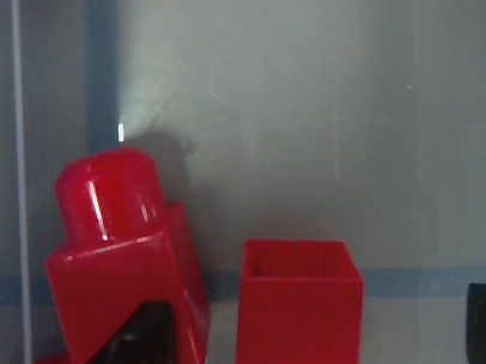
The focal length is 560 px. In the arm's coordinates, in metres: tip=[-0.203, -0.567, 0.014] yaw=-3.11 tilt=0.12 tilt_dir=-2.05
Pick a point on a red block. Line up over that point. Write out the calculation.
Red block: at (301, 297)
Going straight down, the gripper lands at: (314, 304)
Offset right in the image: about -0.007 m
Offset up in the image: about 0.010 m
Image right, in the arm's axes = (cos(yaw), sin(yaw)) = (cos(-3.11), sin(-3.11)) = (-1.000, -0.032)
Image up, in the arm's axes = (-sin(yaw), cos(yaw)) = (0.032, -1.000)
Move = offset right * image right + offset up * image up = -0.007 * (-1.000, -0.032) + 0.010 * (0.032, -1.000) = (0.007, -0.010) m
Goal = tip + move = (-0.203, -0.567) + (0.007, -0.010) = (-0.196, -0.577) m
Length of the move = sqrt(0.007^2 + (-0.010)^2) = 0.012 m
Lined up before moving (within 0.02 m)? 0.012 < 0.02, so yes
